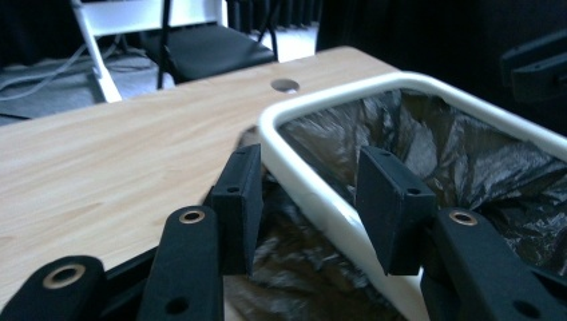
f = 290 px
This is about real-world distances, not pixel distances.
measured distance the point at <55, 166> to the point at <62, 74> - 1.775 meters
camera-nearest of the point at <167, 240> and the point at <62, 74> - the point at <167, 240>
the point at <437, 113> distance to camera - 0.218 meters
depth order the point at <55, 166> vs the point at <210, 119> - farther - the point at <210, 119>
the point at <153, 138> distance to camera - 0.373 meters
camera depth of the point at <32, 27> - 1.605 meters
